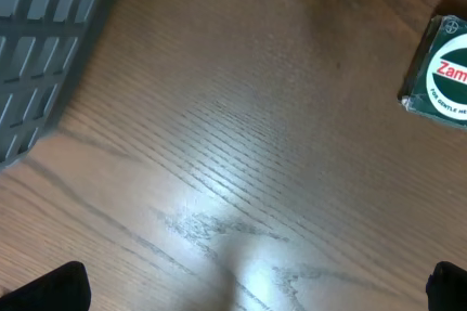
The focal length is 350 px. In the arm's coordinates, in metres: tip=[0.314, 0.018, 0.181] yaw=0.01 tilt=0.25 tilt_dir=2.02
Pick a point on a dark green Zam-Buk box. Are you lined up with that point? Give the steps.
Dark green Zam-Buk box: at (449, 93)
Where the gripper would land: (280, 145)
Offset right in the picture: about 0.112 m
Offset up in the picture: about 0.044 m
Picture right, in the arm's axes = (cos(yaw), sin(yaw)) = (cos(0.01), sin(0.01)) = (1.000, 0.010)
Picture up, in the arm's axes = (-sin(yaw), cos(yaw)) = (-0.010, 1.000)
Move = offset right * picture right + offset up * picture up = 0.112 * (1.000, 0.010) + 0.044 * (-0.010, 1.000) = (0.112, 0.045) m
New position = tip + move = (0.314, 0.018) + (0.112, 0.045) = (0.426, 0.063) m
Length of the move = sqrt(0.112^2 + 0.045^2) = 0.121 m
Lined up (within 0.02 m)? 0.121 >= 0.02, so no
